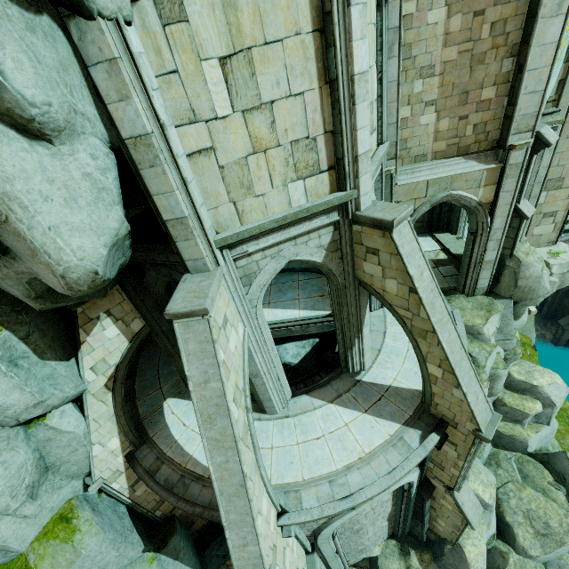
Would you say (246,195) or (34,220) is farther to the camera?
(246,195)

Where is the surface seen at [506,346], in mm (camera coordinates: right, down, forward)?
(10203, 2842, 13086)

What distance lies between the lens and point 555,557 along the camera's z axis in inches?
554

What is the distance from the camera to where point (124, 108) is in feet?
14.2

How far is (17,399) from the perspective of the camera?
686 cm

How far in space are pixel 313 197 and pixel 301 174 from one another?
24.6 inches

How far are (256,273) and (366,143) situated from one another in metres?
3.88

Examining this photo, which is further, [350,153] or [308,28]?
[350,153]

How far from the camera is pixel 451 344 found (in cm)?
740

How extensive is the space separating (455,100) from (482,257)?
6.03 meters

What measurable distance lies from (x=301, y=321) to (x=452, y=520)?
10794 mm

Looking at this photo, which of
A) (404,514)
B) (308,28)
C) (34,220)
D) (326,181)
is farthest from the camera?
(404,514)

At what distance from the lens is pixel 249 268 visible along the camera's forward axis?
703cm

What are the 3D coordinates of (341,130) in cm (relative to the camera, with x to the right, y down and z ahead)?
(118, -317, 585)

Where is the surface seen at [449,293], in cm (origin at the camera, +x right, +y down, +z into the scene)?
(757, 43, 1306)

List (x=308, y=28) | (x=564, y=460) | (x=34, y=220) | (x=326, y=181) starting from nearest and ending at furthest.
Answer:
1. (x=34, y=220)
2. (x=308, y=28)
3. (x=326, y=181)
4. (x=564, y=460)

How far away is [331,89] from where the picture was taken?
557 cm

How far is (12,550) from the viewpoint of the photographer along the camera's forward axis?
8430mm

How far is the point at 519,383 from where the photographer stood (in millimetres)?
16250

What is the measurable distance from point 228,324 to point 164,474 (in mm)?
6784

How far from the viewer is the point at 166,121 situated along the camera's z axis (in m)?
4.77

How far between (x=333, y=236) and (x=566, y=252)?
1767 cm

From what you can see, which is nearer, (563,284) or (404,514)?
(404,514)
